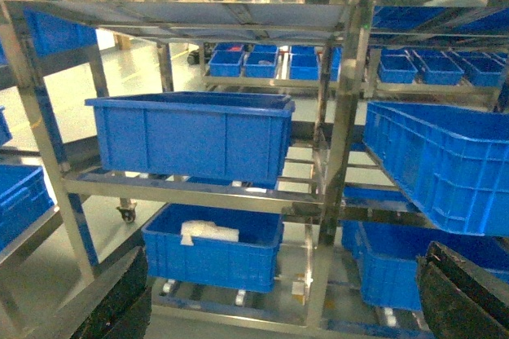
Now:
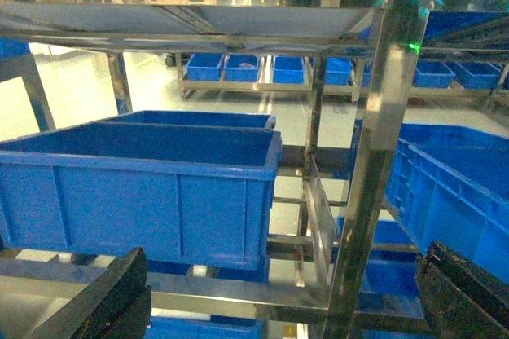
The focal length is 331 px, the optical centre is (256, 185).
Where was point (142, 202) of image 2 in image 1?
[200, 134]
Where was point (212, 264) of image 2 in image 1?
[246, 179]
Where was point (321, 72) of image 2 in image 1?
[328, 62]
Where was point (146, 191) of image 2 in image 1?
[204, 127]
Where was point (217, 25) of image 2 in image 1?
[254, 17]
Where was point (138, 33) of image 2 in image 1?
[196, 24]
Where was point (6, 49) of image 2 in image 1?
[83, 38]
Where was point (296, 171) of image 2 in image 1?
[308, 143]
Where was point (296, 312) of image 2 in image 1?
[301, 206]
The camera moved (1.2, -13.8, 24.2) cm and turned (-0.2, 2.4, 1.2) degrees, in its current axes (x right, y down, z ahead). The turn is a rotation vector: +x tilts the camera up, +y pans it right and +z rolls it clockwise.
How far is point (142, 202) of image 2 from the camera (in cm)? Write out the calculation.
Match in image 1: (200, 134)
Lens distortion: small
With the camera's turn undone = (200, 134) rotated by (0.2, -2.4, -1.2) degrees = (185, 134)
Parallax in y = 134 - 202 = -68 px
Pixels from centre = 134 - 185 = -51 px
Depth = (focal length × move down - pixels from centre × move ahead) / parallax = (331 × (-13.8) - (-51) × 24.2) / (-68) = (-4567.8 - (-1234.2)) / (-68) = -3333.6 / (-68) = 49.0 cm
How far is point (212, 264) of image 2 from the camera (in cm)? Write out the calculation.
Match in image 1: (246, 179)
Lens distortion: small
With the camera's turn undone = (246, 179) rotated by (0.2, -2.4, -1.2) degrees = (232, 178)
Parallax in y = 178 - 264 = -86 px
Pixels from centre = 178 - 185 = -7 px
Depth = (focal length × move down - pixels from centre × move ahead) / parallax = (331 × (-13.8) - (-7) × 24.2) / (-86) = (-4567.8 - (-169.4)) / (-86) = -4398.4 / (-86) = 51.1 cm
